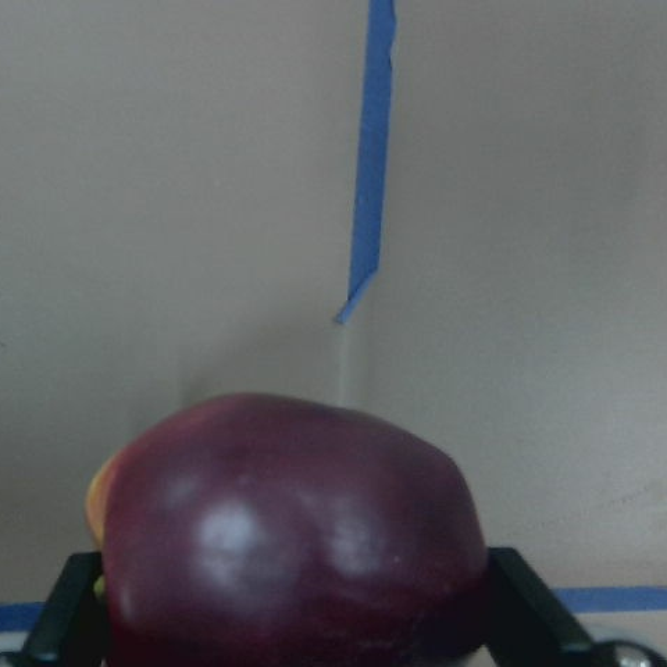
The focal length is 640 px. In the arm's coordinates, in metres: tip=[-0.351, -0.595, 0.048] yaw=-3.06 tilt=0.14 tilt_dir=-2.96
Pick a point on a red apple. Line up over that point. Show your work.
Red apple: pixel (277, 531)
Going straight down, the gripper lands at: (288, 566)
Gap right in the image: about -0.008 m
Gap up in the image: about 0.022 m
Image right, in the arm's axes = (cos(yaw), sin(yaw)) = (cos(-3.06), sin(-3.06)) = (-0.997, -0.082)
Image up, in the arm's axes = (-sin(yaw), cos(yaw)) = (0.082, -0.997)
Move = gap right * image right + gap up * image up = -0.008 * (-0.997, -0.082) + 0.022 * (0.082, -0.997) = (0.010, -0.021) m
New position = tip + move = (-0.351, -0.595) + (0.010, -0.021) = (-0.341, -0.616) m
Distance to move = sqrt(0.010^2 + (-0.021)^2) = 0.023 m
Already lined up (within 0.02 m)? 0.023 >= 0.02, so no
